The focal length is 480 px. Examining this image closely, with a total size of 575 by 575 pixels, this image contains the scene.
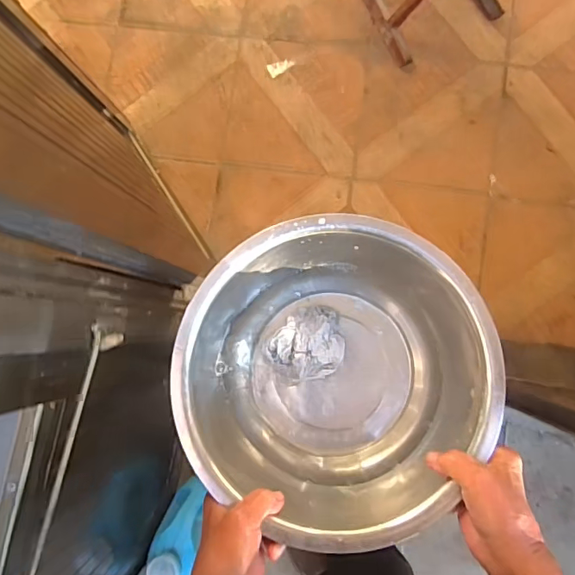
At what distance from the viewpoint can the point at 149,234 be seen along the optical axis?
1054 millimetres

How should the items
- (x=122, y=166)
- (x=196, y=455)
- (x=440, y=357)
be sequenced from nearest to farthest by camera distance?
(x=196, y=455) < (x=440, y=357) < (x=122, y=166)

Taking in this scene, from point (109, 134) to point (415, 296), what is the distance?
685 mm

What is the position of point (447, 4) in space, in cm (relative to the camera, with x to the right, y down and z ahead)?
(36.5, -63.7, 109.0)

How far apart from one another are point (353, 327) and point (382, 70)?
746 mm

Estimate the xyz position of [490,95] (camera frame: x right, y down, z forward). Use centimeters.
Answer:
(45.9, -43.0, 107.8)

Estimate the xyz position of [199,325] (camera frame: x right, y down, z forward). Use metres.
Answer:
(-0.094, 0.042, 0.523)

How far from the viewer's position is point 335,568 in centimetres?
79.7

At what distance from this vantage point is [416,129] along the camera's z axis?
3.574 ft

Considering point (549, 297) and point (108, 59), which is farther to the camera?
point (108, 59)

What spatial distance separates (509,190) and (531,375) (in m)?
0.407

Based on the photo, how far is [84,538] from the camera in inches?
30.97

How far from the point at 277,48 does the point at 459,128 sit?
1.506ft

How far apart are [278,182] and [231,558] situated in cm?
82.5

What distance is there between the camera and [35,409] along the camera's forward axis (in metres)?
0.459

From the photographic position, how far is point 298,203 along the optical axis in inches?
43.57

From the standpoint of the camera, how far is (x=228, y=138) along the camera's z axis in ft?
3.739

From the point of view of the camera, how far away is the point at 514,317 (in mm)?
1017

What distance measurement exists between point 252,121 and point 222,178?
0.147 meters

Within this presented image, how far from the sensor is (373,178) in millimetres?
1086

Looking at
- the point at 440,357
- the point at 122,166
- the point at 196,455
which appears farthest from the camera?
the point at 122,166

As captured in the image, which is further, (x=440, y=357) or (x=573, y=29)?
(x=573, y=29)

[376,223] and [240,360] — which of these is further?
[240,360]
